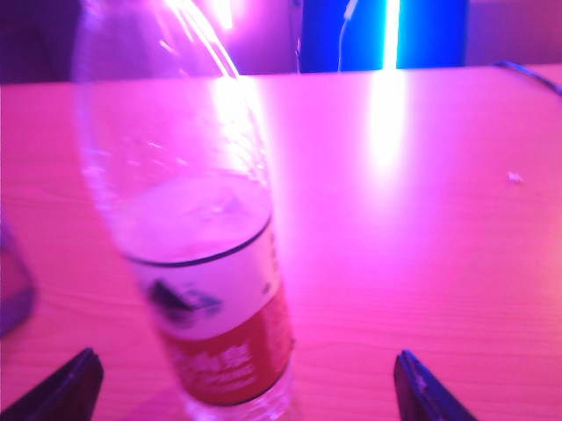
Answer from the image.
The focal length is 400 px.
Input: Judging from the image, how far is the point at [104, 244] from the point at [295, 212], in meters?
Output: 0.180
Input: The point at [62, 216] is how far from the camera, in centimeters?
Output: 41.5
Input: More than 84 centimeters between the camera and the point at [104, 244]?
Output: no
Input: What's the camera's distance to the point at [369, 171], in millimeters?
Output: 449
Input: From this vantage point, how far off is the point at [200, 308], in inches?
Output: 5.9
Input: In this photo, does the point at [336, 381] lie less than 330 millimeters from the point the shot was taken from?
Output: yes
